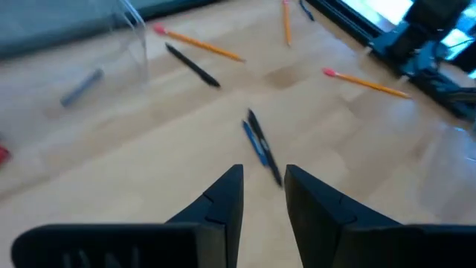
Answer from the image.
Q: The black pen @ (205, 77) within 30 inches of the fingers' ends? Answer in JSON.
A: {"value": true}
